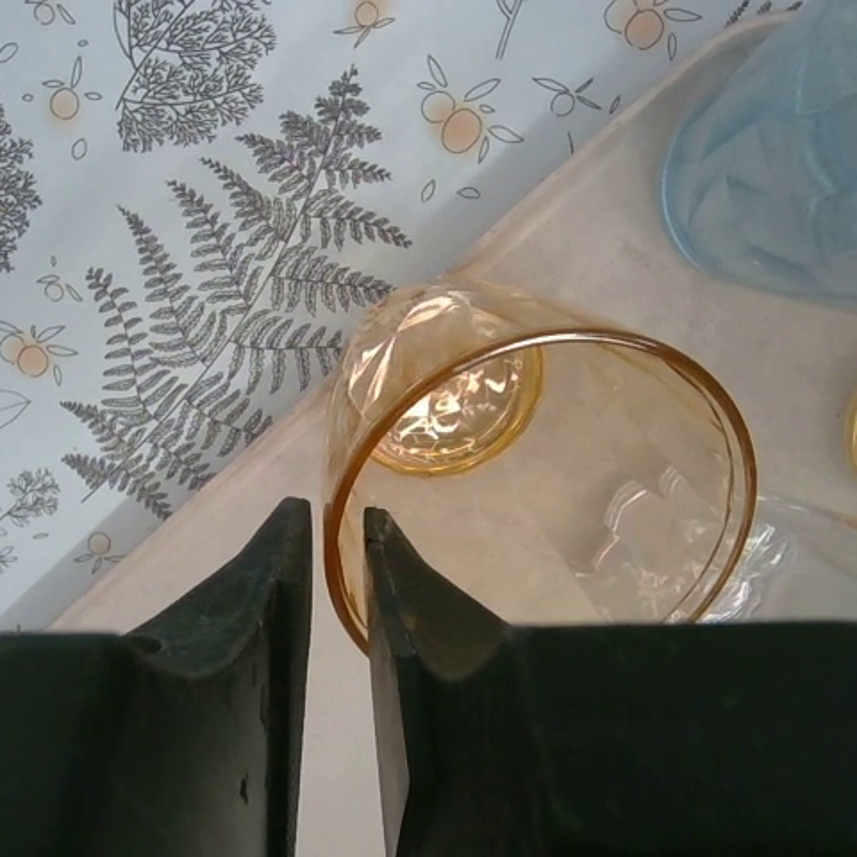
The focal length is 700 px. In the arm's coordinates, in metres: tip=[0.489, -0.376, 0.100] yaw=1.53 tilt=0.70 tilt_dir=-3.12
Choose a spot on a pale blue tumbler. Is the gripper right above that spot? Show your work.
Pale blue tumbler: pixel (809, 143)
Spot straight below the gripper: (351, 445)
Offset right in the picture ≈ 0.086 m
Offset up in the picture ≈ 0.073 m
Picture right, in the arm's axes = (cos(yaw), sin(yaw)) = (cos(1.53), sin(1.53)) = (0.041, 0.999)
Picture up, in the arm's axes = (-sin(yaw), cos(yaw)) = (-0.999, 0.041)
Move = offset right · picture right + offset up · picture up = 0.086 · (0.041, 0.999) + 0.073 · (-0.999, 0.041) = (-0.069, 0.089) m
New position = tip + move = (0.489, -0.376) + (-0.069, 0.089) = (0.420, -0.287) m
Length of the move = √((-0.069)² + 0.089²) = 0.113 m
Lined up (within 0.02 m)? 0.113 ≥ 0.02, so no
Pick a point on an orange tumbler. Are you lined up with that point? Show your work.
Orange tumbler: pixel (532, 482)
Spot straight below the gripper: (351, 445)
Offset right in the picture ≈ 0.060 m
Offset up in the picture ≈ -0.013 m
Picture right, in the arm's axes = (cos(yaw), sin(yaw)) = (cos(1.53), sin(1.53)) = (0.041, 0.999)
Picture up, in the arm's axes = (-sin(yaw), cos(yaw)) = (-0.999, 0.041)
Move = offset right · picture right + offset up · picture up = 0.060 · (0.041, 0.999) + (-0.013) · (-0.999, 0.041) = (0.015, 0.059) m
New position = tip + move = (0.489, -0.376) + (0.015, 0.059) = (0.504, -0.317) m
Length of the move = √(0.015² + 0.059²) = 0.061 m
Lined up (within 0.02 m)? 0.061 ≥ 0.02, so no
